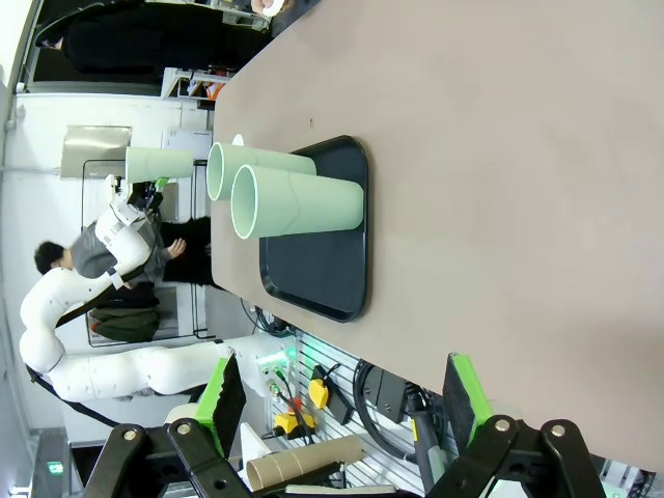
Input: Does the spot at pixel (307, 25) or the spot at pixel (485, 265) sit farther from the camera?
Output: The spot at pixel (307, 25).
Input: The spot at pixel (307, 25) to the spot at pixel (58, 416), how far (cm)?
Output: Approximately 481.7 cm.
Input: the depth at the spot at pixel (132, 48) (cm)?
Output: Approximately 174.0 cm.
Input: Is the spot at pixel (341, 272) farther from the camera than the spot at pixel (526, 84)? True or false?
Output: True.
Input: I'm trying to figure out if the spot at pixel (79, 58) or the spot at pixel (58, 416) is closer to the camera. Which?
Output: The spot at pixel (79, 58).
